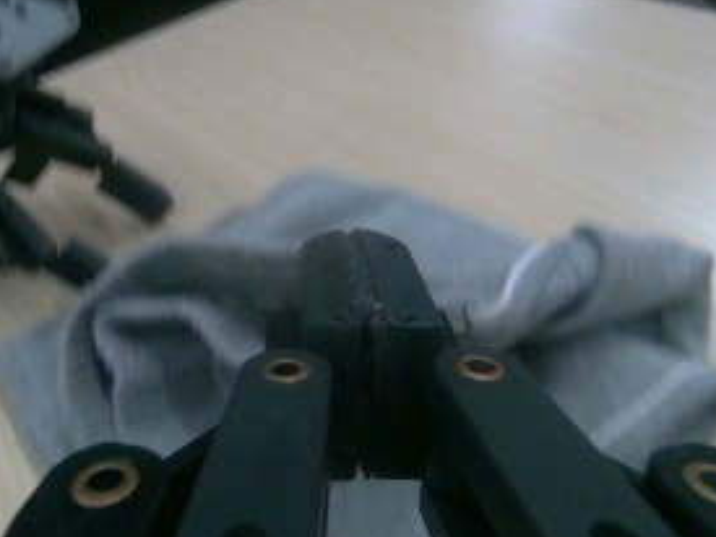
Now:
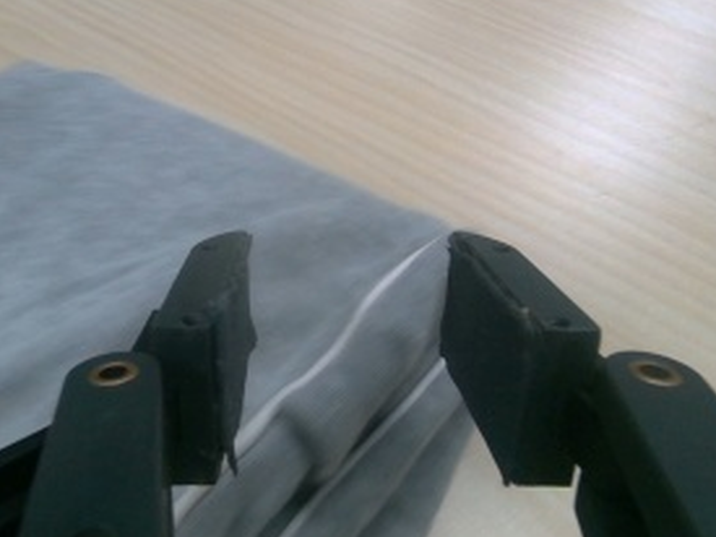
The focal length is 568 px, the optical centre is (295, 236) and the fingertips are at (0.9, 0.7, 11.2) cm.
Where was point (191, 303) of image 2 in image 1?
[542, 336]
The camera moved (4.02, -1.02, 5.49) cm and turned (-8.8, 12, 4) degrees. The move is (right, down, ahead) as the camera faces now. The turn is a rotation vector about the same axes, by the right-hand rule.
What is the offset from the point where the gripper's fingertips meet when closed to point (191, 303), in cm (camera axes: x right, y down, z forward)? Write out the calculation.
Match in image 1: (542, 336)
Lens distortion: small
Corrected for the turn = (542, 336) rotated by (8.8, -12, -4) degrees = (411, 232)
Disparity in x = 411 - 191 = 220 px
Pixels from centre = 411 - 295 = 116 px
Depth = (focal length * move right - pixels from centre * move ahead) / disparity = (568 * 4.02 - 116 * 5.49) / 220 = (2283.36 - 636.84) / 220 = 1646.52 / 220 = 7.5 cm
Right of the camera = (x - centre x) * depth / focal length = (191 - 295) * 7.5 / 568 = -1.4 cm
Down from the camera = (y - centre y) * depth / focal length = (303 - 236) * 7.5 / 568 = 0.9 cm
From the fingertips = (right, down, depth) - fingertips = (-1.4, 0.9, 7.5) - (0.9, 0.7, 11.2) = (-2.3, 0.2, -3.7) cm
Between the fingers? maybe
